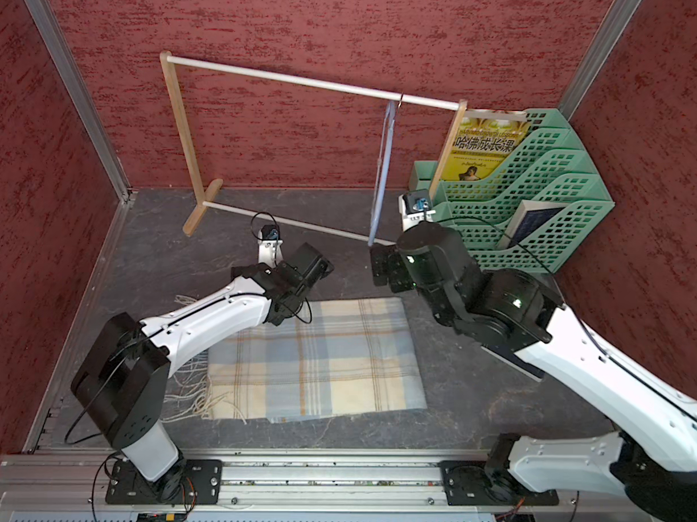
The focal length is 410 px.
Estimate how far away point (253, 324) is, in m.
0.598
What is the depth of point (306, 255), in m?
0.682
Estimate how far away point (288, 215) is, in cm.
117.8
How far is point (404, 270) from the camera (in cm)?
59.2
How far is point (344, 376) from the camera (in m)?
0.865
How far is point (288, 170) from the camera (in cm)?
121.7
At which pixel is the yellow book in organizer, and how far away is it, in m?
(470, 158), 1.113 m
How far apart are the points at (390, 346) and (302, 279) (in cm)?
36.4
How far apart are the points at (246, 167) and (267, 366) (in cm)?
58.8
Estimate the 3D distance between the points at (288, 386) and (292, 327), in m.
0.131
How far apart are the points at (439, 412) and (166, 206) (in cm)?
88.0
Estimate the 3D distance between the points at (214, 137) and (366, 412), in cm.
77.9
